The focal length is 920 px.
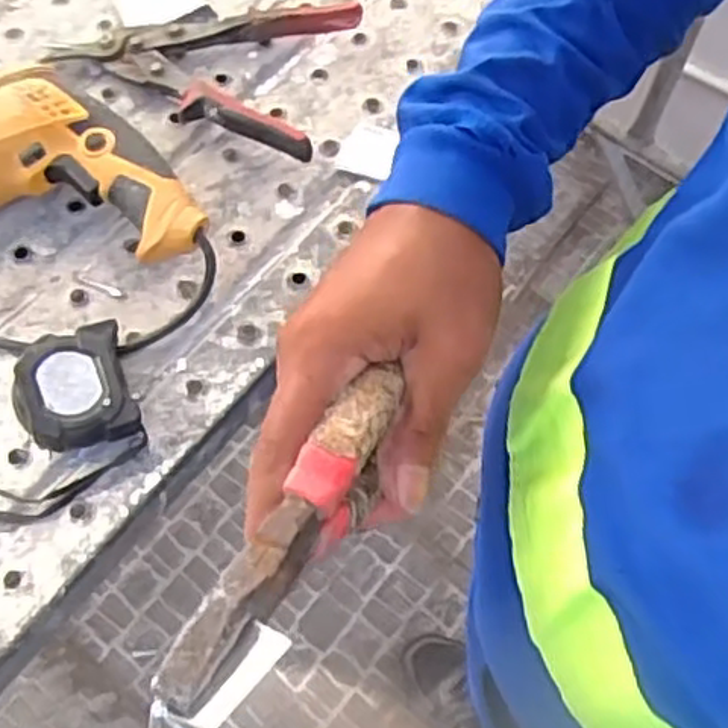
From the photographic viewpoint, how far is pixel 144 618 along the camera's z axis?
4.509ft

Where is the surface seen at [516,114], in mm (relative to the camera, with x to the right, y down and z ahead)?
(54, -91, 332)

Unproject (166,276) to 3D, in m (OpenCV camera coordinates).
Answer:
(-0.131, -0.059, 0.594)

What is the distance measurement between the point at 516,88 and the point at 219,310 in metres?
0.301

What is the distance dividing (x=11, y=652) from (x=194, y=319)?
0.724ft

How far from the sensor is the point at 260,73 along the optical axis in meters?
0.687

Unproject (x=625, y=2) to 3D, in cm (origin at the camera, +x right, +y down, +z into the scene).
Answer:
(9.7, -13.6, 34.2)

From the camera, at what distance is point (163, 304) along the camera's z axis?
23.18 inches

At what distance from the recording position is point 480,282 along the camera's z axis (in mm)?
326

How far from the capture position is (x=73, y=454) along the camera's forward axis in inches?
20.97

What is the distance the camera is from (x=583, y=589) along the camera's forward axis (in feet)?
0.997

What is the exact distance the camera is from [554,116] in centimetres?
34.6

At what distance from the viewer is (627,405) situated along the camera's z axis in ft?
0.982

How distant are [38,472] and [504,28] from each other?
0.361 meters

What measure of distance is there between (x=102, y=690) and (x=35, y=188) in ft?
3.144

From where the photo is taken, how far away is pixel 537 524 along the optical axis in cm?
33.0
